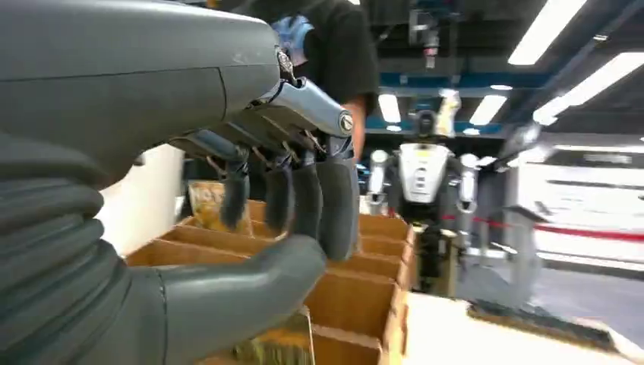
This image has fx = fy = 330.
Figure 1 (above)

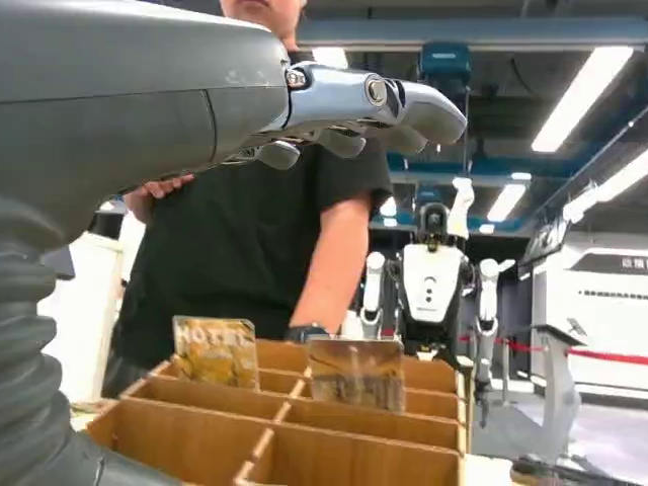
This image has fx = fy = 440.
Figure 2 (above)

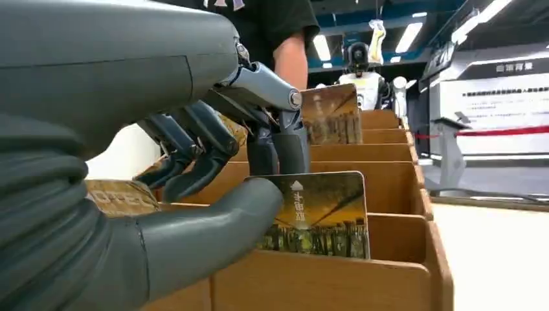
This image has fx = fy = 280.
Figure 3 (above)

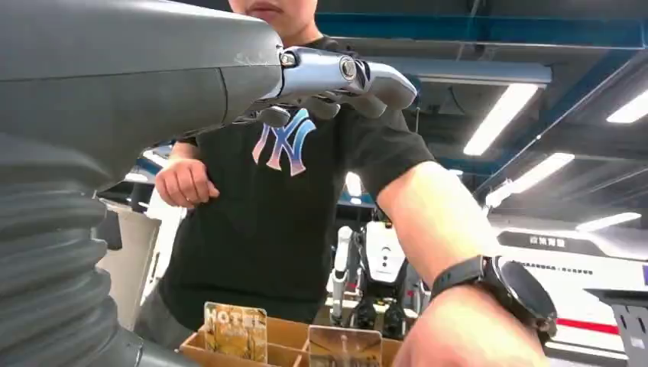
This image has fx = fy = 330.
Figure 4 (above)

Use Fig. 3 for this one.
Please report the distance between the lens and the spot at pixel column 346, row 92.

Around 19.9 cm.

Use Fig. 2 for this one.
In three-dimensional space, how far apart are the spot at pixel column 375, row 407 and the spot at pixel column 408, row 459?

Around 3.8 cm.

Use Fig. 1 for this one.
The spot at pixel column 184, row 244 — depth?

Around 24.5 cm.

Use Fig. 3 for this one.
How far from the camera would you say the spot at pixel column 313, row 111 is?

Around 21.0 cm.

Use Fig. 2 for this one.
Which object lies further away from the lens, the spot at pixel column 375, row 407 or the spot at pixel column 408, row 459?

The spot at pixel column 375, row 407.

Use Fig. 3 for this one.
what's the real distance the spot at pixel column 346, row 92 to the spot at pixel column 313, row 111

Around 2.7 cm.

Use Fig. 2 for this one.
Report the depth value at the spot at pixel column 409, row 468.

Around 20.5 cm.

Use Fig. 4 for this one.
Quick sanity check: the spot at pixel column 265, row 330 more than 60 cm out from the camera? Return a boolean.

False

